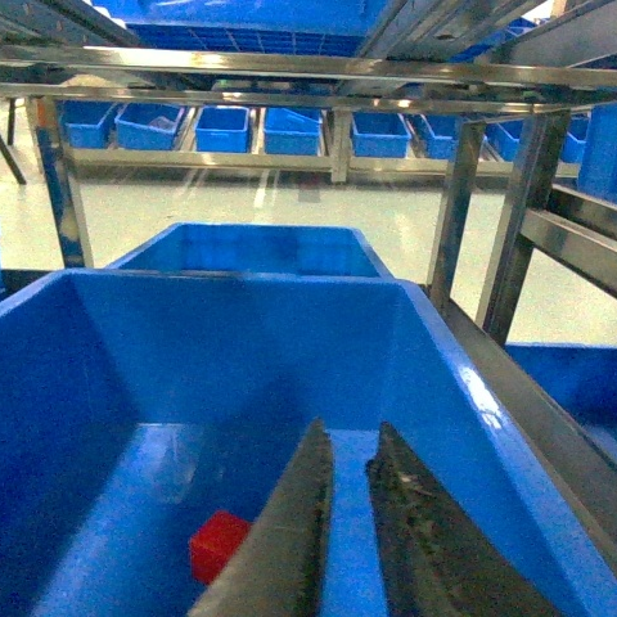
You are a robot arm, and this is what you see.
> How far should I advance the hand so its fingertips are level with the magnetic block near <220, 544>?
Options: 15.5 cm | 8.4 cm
15.5 cm
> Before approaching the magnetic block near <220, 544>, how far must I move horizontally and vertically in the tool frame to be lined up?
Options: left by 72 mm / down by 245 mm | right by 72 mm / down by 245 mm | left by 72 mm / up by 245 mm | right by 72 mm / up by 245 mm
left by 72 mm / down by 245 mm
